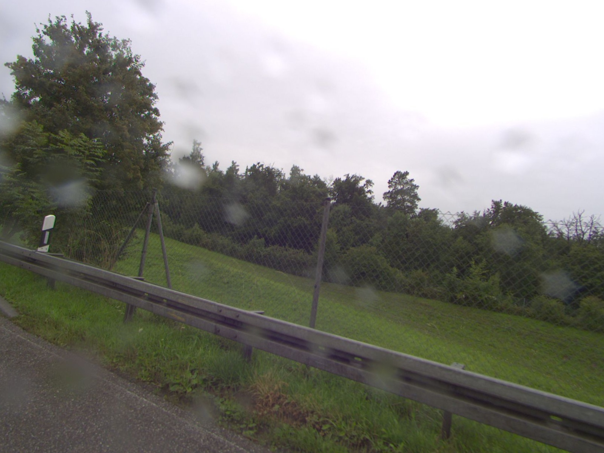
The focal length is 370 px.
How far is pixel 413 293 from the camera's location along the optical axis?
134ft

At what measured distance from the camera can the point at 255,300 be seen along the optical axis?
3542cm

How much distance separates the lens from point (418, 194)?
71.4 m

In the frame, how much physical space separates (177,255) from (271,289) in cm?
1833

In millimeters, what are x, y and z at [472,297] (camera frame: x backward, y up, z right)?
(-37591, -6897, 17113)

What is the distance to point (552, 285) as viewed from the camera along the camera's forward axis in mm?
50074

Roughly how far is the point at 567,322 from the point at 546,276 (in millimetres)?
19030

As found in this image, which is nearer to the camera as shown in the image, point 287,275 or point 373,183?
point 287,275

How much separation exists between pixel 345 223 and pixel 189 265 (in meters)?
32.2

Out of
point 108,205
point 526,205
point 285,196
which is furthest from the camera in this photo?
point 285,196

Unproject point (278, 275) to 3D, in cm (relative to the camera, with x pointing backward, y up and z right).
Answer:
(-4681, -597, -306)

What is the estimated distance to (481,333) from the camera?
110ft

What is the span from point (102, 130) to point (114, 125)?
620mm

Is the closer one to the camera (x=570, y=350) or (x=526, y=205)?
(x=570, y=350)

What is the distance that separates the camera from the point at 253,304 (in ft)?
114

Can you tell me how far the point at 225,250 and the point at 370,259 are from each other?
75.6ft

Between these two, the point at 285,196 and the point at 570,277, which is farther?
the point at 285,196

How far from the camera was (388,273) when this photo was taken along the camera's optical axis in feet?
139

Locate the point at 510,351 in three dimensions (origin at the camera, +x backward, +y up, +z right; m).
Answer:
(-30.78, -9.96, 17.19)

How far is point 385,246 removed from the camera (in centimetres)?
6502

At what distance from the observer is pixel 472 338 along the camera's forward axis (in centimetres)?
3276

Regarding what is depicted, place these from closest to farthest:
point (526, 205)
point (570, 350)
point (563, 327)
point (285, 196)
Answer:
point (570, 350) < point (563, 327) < point (526, 205) < point (285, 196)

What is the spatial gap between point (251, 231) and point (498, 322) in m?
50.3
